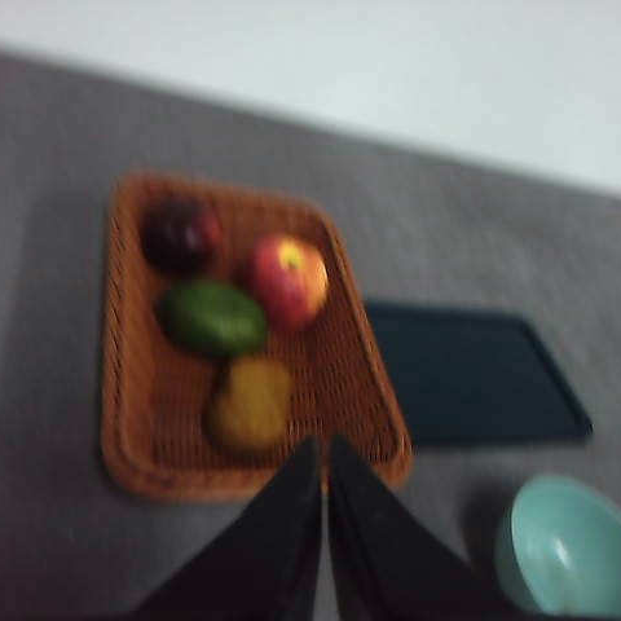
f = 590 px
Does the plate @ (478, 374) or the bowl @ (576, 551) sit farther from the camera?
the plate

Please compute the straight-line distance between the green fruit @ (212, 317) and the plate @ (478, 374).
28.3 centimetres

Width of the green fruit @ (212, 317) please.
7.8 centimetres

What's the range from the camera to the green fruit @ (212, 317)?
41.8 centimetres

